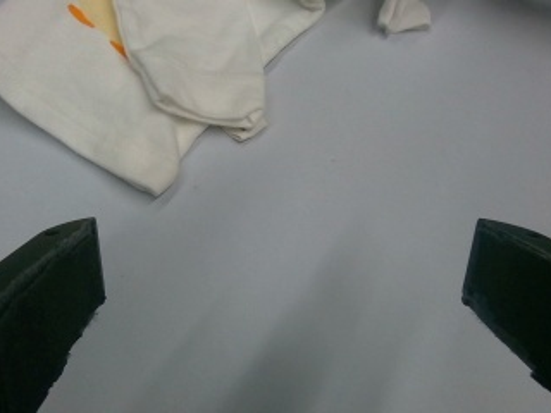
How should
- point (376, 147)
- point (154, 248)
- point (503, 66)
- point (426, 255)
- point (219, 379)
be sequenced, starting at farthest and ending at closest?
point (503, 66), point (376, 147), point (426, 255), point (154, 248), point (219, 379)

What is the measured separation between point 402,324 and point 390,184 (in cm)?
7.3

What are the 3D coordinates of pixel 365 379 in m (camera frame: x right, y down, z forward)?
(0.033, 0.064, 0.141)

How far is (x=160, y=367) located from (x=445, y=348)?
111mm

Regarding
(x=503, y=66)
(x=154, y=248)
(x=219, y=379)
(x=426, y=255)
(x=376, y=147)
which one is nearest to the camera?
(x=219, y=379)

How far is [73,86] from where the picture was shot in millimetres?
179

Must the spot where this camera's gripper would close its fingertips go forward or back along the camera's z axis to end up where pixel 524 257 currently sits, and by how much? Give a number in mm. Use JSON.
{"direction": "back", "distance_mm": 39}

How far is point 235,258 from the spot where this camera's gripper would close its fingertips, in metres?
0.049

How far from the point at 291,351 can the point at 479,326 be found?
8.3 cm

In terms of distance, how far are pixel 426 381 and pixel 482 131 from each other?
16.2 centimetres

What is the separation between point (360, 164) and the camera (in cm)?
20.2

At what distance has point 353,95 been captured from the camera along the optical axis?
0.235 metres

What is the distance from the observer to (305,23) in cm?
26.5

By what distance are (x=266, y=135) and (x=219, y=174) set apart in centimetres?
3.8

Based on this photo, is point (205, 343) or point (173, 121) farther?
point (173, 121)

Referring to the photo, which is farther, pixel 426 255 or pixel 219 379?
pixel 426 255

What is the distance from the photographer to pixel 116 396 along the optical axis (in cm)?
12.0

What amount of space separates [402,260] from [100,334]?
0.129m

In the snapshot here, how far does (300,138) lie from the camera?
0.672ft

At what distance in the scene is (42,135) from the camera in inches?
6.80

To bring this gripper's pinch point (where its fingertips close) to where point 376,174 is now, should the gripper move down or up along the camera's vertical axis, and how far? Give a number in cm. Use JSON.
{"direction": "up", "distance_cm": 2.4}

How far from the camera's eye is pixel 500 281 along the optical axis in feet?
0.261

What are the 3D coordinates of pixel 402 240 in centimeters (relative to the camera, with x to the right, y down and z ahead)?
(5.9, 1.6, 18.0)

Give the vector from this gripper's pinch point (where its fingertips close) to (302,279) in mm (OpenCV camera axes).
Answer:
(9, 23, 44)

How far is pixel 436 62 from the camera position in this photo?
0.896ft

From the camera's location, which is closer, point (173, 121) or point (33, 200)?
point (33, 200)

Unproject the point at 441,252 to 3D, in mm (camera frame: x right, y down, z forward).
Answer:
(78, 21, 181)
